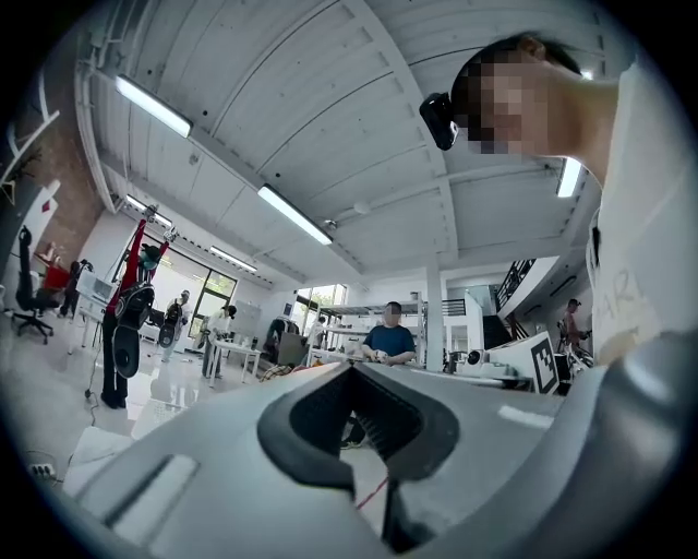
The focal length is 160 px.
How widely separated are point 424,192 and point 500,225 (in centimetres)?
134.3

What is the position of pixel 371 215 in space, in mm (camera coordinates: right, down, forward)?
(299, -945, 2257)

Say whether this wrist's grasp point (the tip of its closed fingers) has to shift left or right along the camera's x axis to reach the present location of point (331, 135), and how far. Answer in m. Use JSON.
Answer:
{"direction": "left", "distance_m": 0.202}

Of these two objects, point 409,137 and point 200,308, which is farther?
point 200,308

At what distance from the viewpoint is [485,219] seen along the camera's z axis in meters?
1.87

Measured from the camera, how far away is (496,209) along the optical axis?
5.420 ft

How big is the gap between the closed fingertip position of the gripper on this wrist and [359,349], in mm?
2405

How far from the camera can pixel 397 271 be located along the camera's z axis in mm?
3161

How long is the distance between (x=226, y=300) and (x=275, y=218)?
3.94 m

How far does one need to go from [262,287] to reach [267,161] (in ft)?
15.83

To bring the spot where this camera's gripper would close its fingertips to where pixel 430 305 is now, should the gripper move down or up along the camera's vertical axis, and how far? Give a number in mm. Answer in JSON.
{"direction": "down", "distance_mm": 341}

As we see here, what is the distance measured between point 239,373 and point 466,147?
5.78 m

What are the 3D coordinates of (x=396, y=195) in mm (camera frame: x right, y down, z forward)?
(543, -1010, 1779)

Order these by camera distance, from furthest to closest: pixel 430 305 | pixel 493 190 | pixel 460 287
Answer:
pixel 460 287, pixel 430 305, pixel 493 190

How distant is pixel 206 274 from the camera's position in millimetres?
4202

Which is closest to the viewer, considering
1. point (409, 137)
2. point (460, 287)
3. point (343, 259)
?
point (409, 137)

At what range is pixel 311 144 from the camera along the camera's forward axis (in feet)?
4.60

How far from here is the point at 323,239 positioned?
2349 millimetres

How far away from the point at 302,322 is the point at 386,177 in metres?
6.38

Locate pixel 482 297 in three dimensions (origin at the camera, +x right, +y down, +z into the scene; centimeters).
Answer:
(750.9, 93.4, 784.8)

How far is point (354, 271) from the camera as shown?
3453mm

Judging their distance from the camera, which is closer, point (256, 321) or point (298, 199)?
point (298, 199)

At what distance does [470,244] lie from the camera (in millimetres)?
2383

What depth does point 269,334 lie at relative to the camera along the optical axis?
17.634ft

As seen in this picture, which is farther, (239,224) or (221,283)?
(221,283)

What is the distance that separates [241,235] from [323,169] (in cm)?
250.1

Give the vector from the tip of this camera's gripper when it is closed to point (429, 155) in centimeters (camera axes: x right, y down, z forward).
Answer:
(78.5, -132.4, 121.6)
